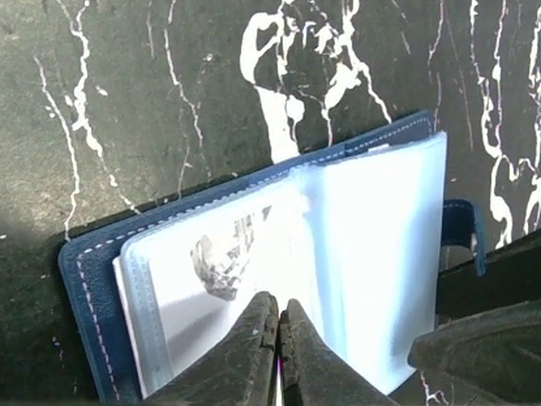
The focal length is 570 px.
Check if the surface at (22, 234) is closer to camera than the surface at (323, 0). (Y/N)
Y.

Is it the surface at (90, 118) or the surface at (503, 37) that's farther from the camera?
surface at (503, 37)

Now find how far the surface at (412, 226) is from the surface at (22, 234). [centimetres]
13.1

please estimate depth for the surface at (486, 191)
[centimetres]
28.0

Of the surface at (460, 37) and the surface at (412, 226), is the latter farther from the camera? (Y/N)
N.

